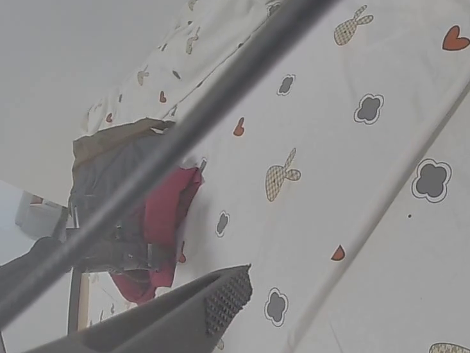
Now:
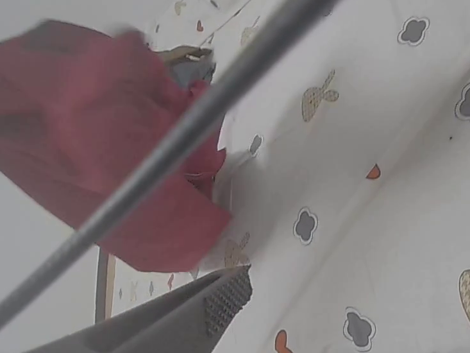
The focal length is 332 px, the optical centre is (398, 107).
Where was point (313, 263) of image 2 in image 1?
[287, 345]
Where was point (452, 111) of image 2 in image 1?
[409, 190]
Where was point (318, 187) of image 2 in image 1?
[286, 268]
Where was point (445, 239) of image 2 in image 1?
[411, 315]
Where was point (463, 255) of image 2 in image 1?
[430, 330]
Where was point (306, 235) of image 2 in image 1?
[277, 317]
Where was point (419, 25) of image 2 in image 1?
[374, 103]
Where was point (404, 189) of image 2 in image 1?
[368, 268]
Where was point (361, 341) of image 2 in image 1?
out of view
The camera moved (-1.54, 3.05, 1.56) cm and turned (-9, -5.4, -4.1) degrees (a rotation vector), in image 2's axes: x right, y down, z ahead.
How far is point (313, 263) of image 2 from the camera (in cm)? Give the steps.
In image 1: (287, 345)
Lens distortion: too large to triangulate
Depth ~ 37.9 cm
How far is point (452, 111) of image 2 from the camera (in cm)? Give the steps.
In image 1: (409, 190)
Lens distortion: small
Without the rotation = (409, 190) rotated by (9, 5.4, 4.1) degrees = (436, 138)
Shift in y = 138 - 111 = 27 px
Pixels from centre = 138 - 107 = 31 px
Depth = (focal length * move down - pixels from centre * move ahead) / shift = (332 * 3.05 - 31 * 1.56) / 27 = (1012.6 - 48.36) / 27 = 964.24 / 27 = 35.7 cm
